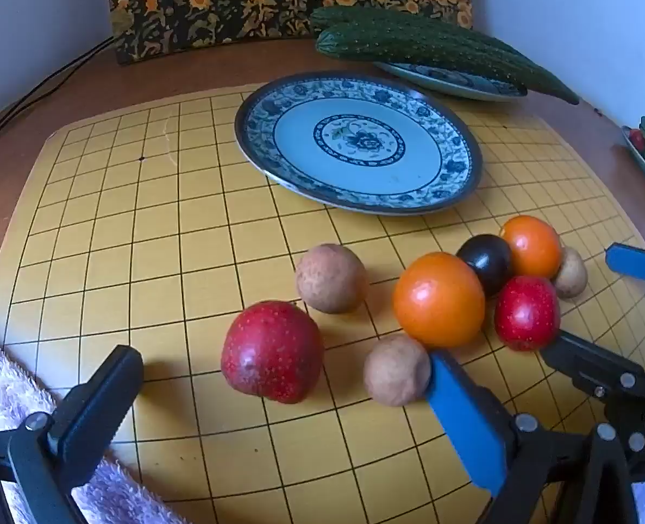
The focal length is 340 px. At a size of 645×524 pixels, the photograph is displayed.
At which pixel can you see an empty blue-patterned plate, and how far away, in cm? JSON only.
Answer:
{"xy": [357, 140], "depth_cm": 19.0}

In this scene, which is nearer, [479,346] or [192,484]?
[192,484]

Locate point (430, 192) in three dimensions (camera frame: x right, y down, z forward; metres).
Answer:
(0.057, -0.036, 0.165)

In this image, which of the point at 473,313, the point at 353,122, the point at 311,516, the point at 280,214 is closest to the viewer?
the point at 311,516

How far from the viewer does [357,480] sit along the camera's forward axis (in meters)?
0.092

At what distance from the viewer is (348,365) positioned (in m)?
0.116

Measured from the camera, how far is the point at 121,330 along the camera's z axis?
112 mm

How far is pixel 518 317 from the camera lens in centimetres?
10.8

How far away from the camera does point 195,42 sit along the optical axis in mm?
291

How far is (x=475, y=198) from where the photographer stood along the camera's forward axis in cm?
17.8

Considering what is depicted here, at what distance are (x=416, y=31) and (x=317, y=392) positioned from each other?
25.6 centimetres

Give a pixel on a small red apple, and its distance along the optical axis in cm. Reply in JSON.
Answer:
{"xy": [527, 313], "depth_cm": 10.6}

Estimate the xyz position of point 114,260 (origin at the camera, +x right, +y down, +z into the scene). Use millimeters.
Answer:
(-94, 0, 130)

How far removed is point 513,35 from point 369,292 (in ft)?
1.860

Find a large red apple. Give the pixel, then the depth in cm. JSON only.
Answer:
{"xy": [271, 359], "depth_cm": 8.8}

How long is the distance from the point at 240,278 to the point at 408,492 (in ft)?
0.343

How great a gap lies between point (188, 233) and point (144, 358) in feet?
0.202

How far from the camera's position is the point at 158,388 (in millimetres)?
102

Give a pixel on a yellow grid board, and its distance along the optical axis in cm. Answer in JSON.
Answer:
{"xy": [165, 232], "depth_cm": 14.2}

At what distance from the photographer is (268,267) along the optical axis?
0.448 ft

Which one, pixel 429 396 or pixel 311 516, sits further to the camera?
pixel 429 396

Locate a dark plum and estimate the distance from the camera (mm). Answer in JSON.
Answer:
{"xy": [487, 263], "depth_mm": 121}
